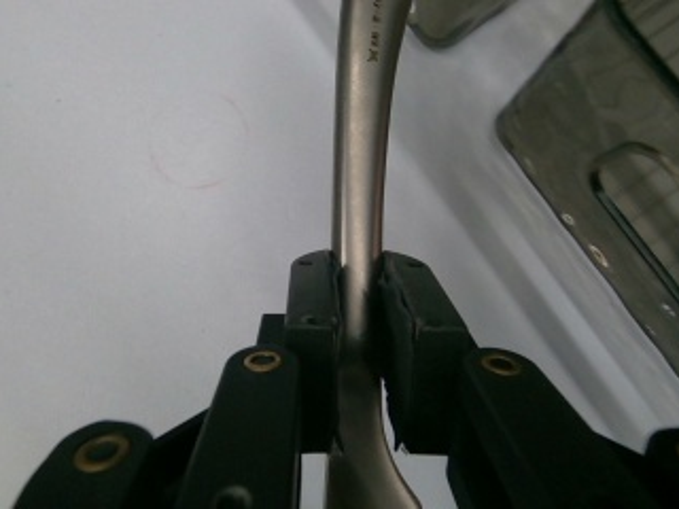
From where this photo was taken, how far away is pixel (x=109, y=412)? No need to be exact. Write numbers in words. One hundred sixty-five millimetres.
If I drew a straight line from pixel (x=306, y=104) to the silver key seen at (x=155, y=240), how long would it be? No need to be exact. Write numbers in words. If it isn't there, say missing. missing
Is the camera more than 23 millimetres away from pixel (x=202, y=476)? True or false? True.
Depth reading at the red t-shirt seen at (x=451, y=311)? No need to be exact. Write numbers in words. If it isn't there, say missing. missing
ok so the metal utensil handle seen at (x=359, y=136) and pixel (x=325, y=28), which one is further away from the camera in this shot
If it isn't there, say missing. Pixel (x=325, y=28).
